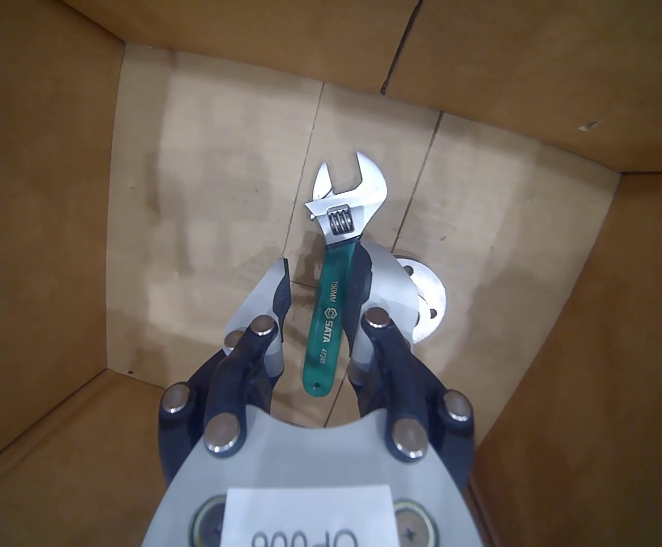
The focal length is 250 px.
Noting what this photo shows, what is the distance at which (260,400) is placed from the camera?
7.5cm

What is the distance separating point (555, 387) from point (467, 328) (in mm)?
54

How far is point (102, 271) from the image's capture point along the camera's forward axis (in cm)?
16.7

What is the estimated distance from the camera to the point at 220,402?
0.208 ft

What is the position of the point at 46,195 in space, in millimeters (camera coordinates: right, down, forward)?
(-141, -38, 121)

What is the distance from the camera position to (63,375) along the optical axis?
154mm

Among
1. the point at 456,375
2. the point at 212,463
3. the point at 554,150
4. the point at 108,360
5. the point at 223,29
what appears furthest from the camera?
the point at 108,360

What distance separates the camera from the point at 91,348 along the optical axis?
0.174m

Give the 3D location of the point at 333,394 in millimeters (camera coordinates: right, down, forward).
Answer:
(10, 91, 176)

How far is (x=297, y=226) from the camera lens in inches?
5.74

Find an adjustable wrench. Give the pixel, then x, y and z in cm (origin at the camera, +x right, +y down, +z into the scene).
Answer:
[331,291], at (0.7, 1.4, 13.7)

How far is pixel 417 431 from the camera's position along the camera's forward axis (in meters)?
0.056

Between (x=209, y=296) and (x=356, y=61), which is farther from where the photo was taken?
(x=209, y=296)

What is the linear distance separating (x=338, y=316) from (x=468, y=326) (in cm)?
8.6

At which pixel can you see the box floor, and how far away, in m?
(208,207), 0.148 m

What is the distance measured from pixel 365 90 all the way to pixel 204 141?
9.2 cm

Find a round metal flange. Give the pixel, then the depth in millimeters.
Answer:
(429, 301), 142 millimeters

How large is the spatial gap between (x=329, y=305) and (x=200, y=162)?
110 millimetres

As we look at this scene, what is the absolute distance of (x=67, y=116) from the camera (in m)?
0.118

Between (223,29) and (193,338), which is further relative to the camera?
(193,338)
